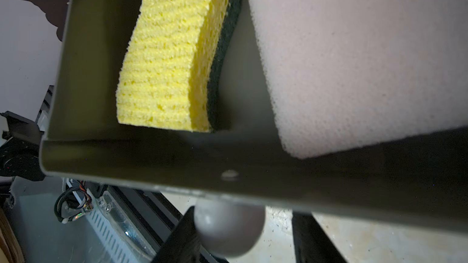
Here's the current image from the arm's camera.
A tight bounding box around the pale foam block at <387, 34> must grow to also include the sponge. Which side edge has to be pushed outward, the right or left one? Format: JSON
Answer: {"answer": "left"}
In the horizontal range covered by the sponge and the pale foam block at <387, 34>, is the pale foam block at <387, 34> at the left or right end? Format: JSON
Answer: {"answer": "right"}
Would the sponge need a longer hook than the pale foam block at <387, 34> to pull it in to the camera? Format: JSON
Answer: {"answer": "yes"}
